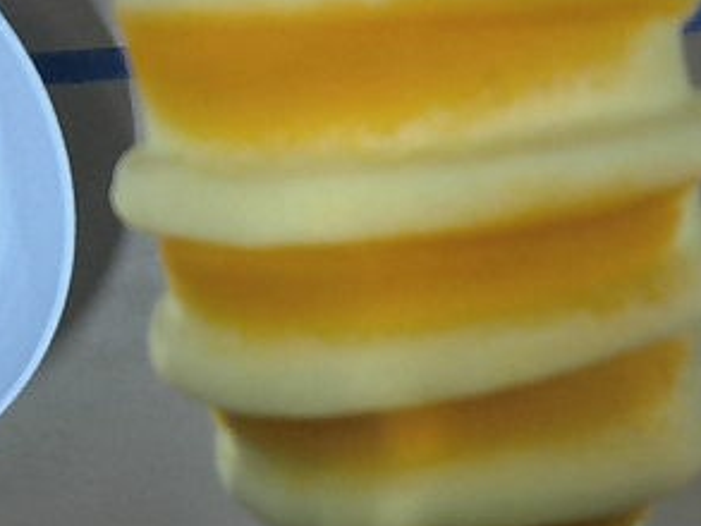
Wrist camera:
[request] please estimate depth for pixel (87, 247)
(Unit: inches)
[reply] 14.0 in.
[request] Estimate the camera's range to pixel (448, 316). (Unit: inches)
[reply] 4.1 in.
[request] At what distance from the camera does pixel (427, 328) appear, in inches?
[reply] 4.1 in.
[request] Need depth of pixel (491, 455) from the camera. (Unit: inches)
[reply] 4.4 in.
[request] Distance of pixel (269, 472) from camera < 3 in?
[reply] No.
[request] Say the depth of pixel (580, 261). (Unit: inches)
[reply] 4.1 in.
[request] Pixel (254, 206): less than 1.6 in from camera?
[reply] No.
